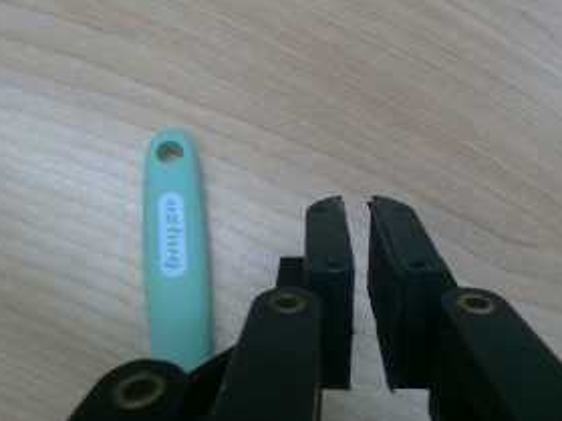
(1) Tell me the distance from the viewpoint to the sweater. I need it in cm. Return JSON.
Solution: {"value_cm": null}
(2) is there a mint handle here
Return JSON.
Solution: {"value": true}
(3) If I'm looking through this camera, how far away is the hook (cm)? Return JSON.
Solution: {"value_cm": null}
